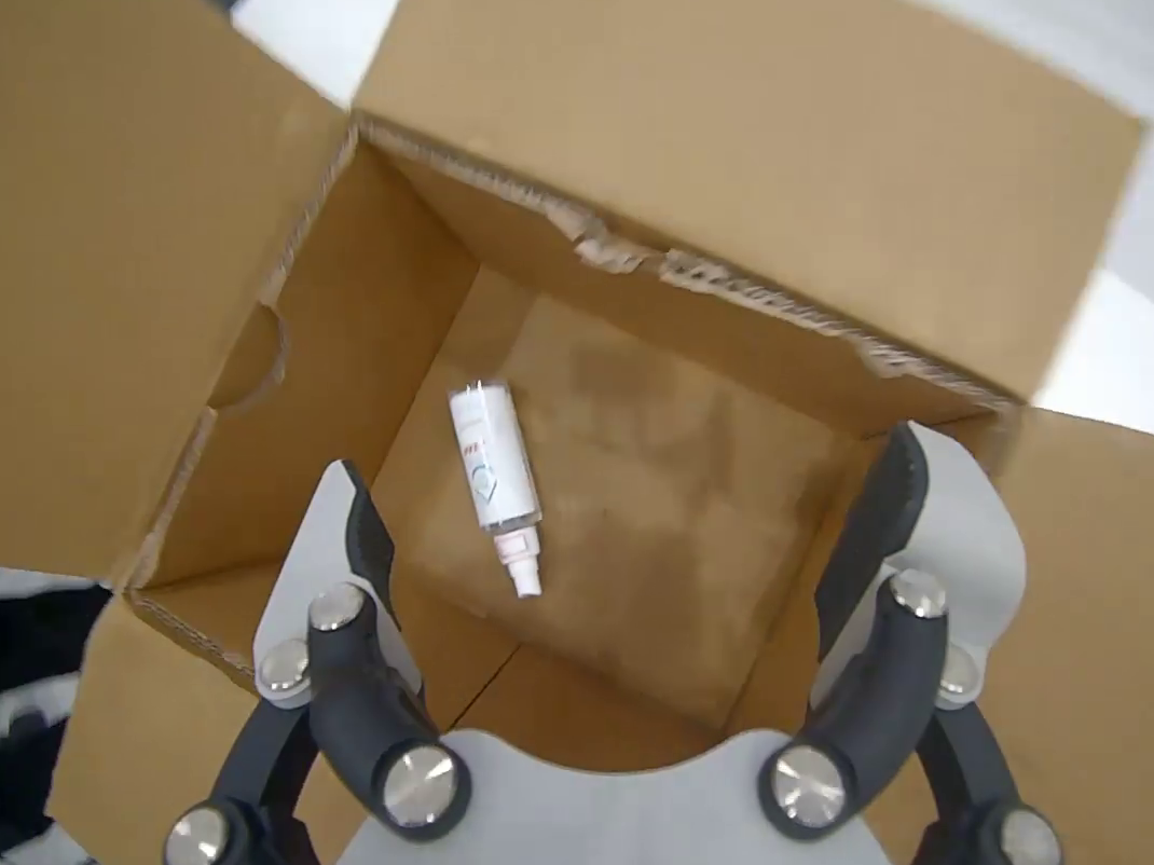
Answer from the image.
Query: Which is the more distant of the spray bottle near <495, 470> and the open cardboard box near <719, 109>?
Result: spray bottle
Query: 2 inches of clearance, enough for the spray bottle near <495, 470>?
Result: Yes.
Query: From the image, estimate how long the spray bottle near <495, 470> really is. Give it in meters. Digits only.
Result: 0.14
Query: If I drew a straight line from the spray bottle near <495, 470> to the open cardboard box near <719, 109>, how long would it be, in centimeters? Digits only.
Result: 23
